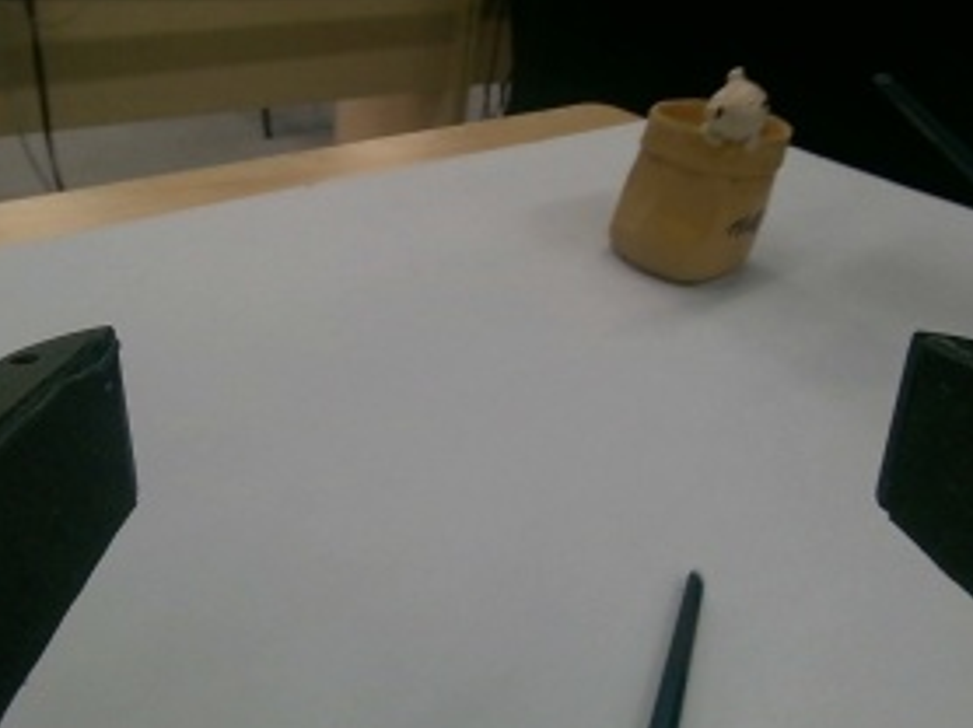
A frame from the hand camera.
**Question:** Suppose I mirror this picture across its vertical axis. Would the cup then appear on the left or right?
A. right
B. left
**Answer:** B. left

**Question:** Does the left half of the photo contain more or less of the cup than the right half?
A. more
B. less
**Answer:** B. less

